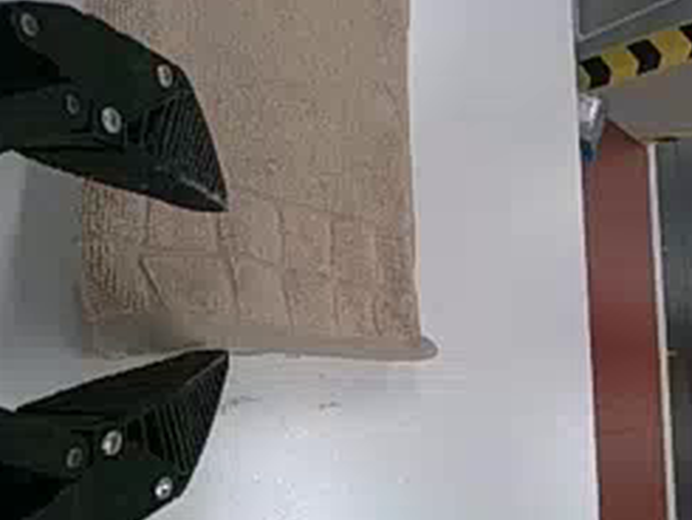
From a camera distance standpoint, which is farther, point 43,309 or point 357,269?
point 357,269

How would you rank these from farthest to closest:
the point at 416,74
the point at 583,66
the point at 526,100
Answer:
1. the point at 583,66
2. the point at 526,100
3. the point at 416,74

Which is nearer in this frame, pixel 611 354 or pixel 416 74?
pixel 416 74

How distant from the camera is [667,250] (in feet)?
9.71

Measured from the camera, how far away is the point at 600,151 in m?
2.48

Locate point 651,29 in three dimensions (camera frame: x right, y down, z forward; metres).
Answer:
(1.070, -0.814, 2.033)

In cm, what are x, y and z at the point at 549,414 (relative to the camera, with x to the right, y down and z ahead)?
(14.3, 10.8, 41.2)

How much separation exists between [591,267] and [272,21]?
2257mm

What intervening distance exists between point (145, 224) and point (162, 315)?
32mm

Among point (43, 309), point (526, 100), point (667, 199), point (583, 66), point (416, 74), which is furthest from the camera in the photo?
point (667, 199)

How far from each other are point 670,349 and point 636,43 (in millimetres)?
1541

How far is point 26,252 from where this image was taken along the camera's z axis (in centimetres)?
21.3

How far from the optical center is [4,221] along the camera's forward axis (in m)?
0.21

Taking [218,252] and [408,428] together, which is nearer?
[218,252]

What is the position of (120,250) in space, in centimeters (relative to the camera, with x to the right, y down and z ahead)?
(-7.4, -0.3, 21.8)

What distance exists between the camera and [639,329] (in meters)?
2.58

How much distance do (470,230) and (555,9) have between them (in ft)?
0.80

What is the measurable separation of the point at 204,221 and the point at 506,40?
29.3 centimetres

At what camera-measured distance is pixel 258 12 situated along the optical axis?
0.27 m

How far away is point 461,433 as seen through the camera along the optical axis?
0.35 meters

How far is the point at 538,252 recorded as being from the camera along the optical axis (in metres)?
0.43

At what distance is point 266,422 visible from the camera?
266 millimetres

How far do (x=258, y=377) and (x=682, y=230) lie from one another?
11.303 feet
